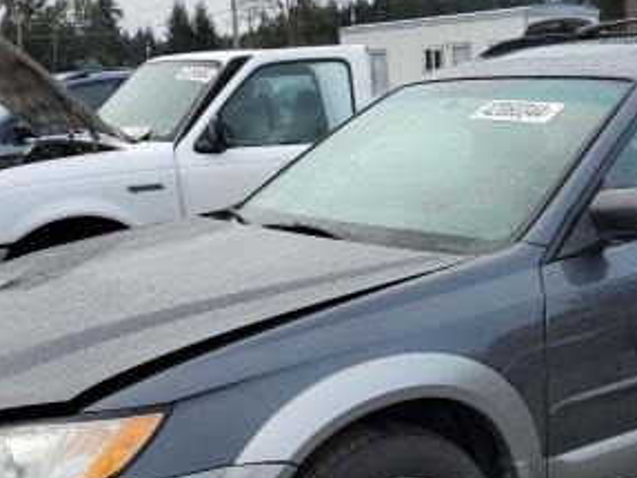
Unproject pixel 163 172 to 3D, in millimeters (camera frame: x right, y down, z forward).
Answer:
(-866, -367, 6449)

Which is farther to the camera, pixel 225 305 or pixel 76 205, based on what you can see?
pixel 76 205

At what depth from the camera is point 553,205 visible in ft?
9.83

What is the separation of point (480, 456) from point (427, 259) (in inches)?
21.4

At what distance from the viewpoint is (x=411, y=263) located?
2.89 m

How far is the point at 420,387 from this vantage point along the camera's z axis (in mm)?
2587

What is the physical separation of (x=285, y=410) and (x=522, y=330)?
0.72m

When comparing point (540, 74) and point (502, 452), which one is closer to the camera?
point (502, 452)

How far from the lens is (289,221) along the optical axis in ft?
11.8

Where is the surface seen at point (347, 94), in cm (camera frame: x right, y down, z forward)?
(20, -92, 719)

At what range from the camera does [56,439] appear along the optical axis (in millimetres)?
2332

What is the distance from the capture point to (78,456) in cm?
231

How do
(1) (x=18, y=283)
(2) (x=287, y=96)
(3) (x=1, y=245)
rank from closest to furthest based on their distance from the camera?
1. (1) (x=18, y=283)
2. (3) (x=1, y=245)
3. (2) (x=287, y=96)

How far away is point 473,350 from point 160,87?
5.09 metres

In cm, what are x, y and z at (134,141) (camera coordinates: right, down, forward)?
(-108, -57, 681)

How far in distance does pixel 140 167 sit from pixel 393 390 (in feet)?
13.4

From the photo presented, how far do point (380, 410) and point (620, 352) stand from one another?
2.58ft

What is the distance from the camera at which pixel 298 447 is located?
94.2 inches

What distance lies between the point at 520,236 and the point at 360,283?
493mm

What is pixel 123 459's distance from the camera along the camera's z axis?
7.56ft

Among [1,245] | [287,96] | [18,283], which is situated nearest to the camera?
[18,283]

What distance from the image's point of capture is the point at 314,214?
11.8 feet

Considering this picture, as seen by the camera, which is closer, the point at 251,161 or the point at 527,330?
the point at 527,330
